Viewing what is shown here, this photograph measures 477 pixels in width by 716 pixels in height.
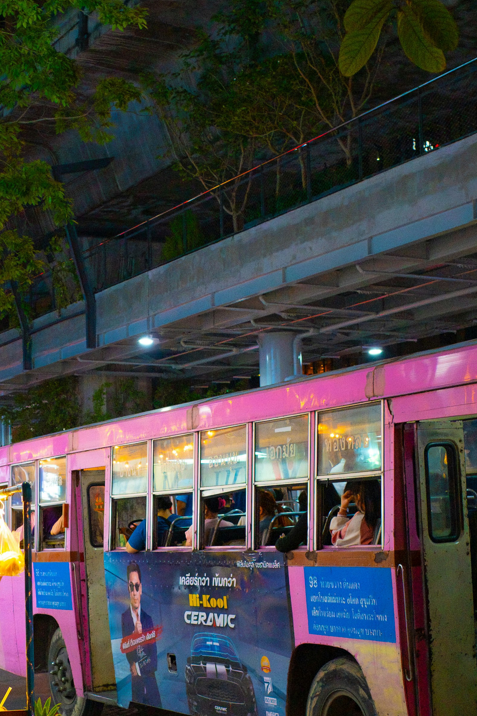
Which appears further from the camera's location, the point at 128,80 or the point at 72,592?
the point at 128,80

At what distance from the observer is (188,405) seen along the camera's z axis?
11332 millimetres

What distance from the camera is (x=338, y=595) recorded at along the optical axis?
30.2 ft

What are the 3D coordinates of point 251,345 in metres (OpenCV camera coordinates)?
(0.24, -0.22, 24.82)

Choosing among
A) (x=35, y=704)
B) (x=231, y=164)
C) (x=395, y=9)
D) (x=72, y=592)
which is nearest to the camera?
(x=395, y=9)

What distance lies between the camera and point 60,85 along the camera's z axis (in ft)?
57.3

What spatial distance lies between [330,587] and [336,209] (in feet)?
33.0

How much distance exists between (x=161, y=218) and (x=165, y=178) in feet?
19.9

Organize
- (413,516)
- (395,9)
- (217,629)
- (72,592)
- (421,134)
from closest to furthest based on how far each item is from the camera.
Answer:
(395,9), (413,516), (217,629), (72,592), (421,134)

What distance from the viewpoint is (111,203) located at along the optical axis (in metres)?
32.1

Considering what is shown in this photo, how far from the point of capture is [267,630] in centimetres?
1000

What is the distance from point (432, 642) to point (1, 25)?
44.6ft

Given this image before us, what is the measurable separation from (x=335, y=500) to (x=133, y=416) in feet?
9.65

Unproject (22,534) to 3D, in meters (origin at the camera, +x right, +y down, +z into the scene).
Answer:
(-1.67, 1.36, 9.67)

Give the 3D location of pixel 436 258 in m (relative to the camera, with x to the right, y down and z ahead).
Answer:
(2.63, -1.31, 17.51)

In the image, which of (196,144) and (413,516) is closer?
(413,516)

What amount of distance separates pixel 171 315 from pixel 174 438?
37.0ft

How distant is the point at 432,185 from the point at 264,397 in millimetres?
7313

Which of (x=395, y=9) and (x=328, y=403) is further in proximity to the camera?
(x=328, y=403)

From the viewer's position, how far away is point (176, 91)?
23.9 metres

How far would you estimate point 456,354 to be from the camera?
8437 millimetres

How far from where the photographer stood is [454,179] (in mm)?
16433

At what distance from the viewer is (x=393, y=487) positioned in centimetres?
881
